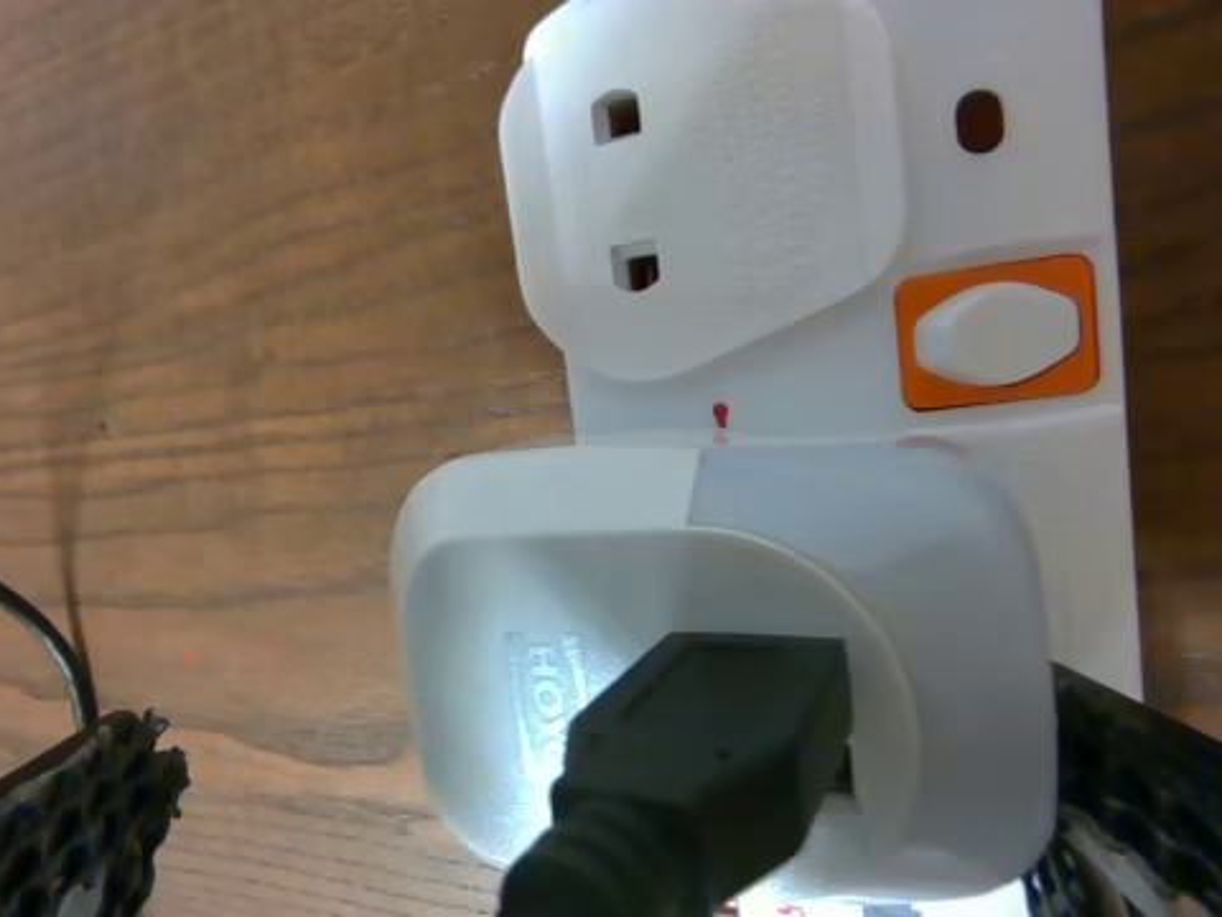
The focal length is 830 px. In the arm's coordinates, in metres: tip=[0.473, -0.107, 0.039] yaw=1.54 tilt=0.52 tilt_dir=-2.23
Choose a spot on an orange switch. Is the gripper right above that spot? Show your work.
Orange switch: pixel (1062, 271)
Where the gripper would land: (540, 757)
Error right in the image ≈ 0.051 m
Error up in the image ≈ 0.056 m
Image right, in the arm's axes = (cos(yaw), sin(yaw)) = (cos(1.54), sin(1.54)) = (0.031, 1.000)
Image up, in the arm's axes = (-sin(yaw), cos(yaw)) = (-1.000, 0.031)
Move = error right × image right + error up × image up = 0.051 × (0.031, 1.000) + 0.056 × (-1.000, 0.031) = (-0.054, 0.053) m
New position = tip + move = (0.473, -0.107) + (-0.054, 0.053) = (0.419, -0.054) m
Length of the move = √((-0.054)² + 0.053²) = 0.076 m
Lined up (within 0.02 m)? 0.076 ≥ 0.02, so no
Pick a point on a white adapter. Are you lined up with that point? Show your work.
White adapter: pixel (808, 169)
Where the gripper would land: (540, 757)
Error right in the image ≈ 0.024 m
Error up in the image ≈ 0.067 m
Image right, in the arm's axes = (cos(yaw), sin(yaw)) = (cos(1.54), sin(1.54)) = (0.031, 1.000)
Image up, in the arm's axes = (-sin(yaw), cos(yaw)) = (-1.000, 0.031)
Move = error right × image right + error up × image up = 0.024 × (0.031, 1.000) + 0.067 × (-1.000, 0.031) = (-0.066, 0.026) m
New position = tip + move = (0.473, -0.107) + (-0.066, 0.026) = (0.407, -0.081) m
Length of the move = √((-0.066)² + 0.026²) = 0.071 m
Lined up (within 0.02 m)? 0.071 ≥ 0.02, so no
